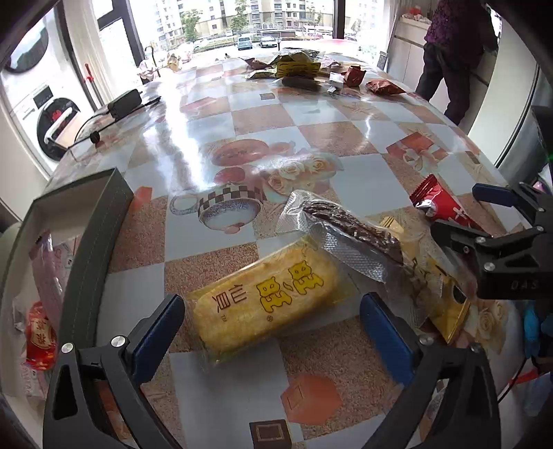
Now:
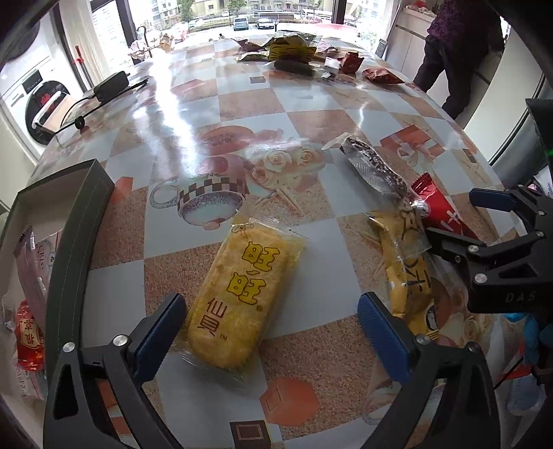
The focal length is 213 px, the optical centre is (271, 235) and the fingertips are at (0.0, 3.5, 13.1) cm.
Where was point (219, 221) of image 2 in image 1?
[239, 225]
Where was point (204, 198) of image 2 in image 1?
[224, 205]
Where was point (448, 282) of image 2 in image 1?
[459, 278]
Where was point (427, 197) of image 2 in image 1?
[433, 196]
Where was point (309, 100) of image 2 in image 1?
[317, 114]
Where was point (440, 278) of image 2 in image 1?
[452, 273]
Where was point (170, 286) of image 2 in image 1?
[190, 287]
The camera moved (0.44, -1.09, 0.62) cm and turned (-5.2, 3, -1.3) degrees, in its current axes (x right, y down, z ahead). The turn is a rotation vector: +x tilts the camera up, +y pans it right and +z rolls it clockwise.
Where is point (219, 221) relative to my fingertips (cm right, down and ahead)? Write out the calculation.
In image 1: (239, 225)
Lens distortion: small
Corrected for the turn = (239, 225) rotated by (5.2, -3, 1.3) degrees = (228, 204)
Disparity in y = 204 - 221 = -17 px
Pixels from centre = 204 - 235 = -31 px
Depth = (focal length * move down - pixels from centre * move ahead) / disparity = (213 * (-1.09) - (-31) * 0.62) / (-17) = (-232.17 - (-19.22)) / (-17) = -212.95 / (-17) = 12.5 cm
Right of the camera = (x - centre x) * depth / focal length = (219 - 271) * 12.5 / 213 = -3.1 cm
Down from the camera = (y - centre y) * depth / focal length = (221 - 235) * 12.5 / 213 = -0.8 cm
Offset = (right, down, depth) - fingertips = (-3.1, -0.8, 12.5) - (0.0, 3.5, 13.1) = (-3.1, -4.3, -0.6) cm
Would the fingertips close on that exact spot? no
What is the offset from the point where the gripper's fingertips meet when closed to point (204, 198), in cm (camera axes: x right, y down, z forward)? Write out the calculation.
In image 1: (224, 205)
Lens distortion: small
Corrected for the turn = (224, 205) rotated by (5.2, -3, 1.3) degrees = (212, 183)
Disparity in y = 183 - 198 = -15 px
Pixels from centre = 183 - 235 = -52 px
Depth = (focal length * move down - pixels from centre * move ahead) / disparity = (213 * (-1.09) - (-52) * 0.62) / (-15) = (-232.17 - (-32.24)) / (-15) = -199.93 / (-15) = 13.3 cm
Right of the camera ~ -4.4 cm
Down from the camera ~ -2.5 cm
Offset = (right, down, depth) - fingertips = (-4.4, -2.5, 13.3) - (0.0, 3.5, 13.1) = (-4.4, -6.0, 0.2) cm
Would the fingertips close on that exact spot? no
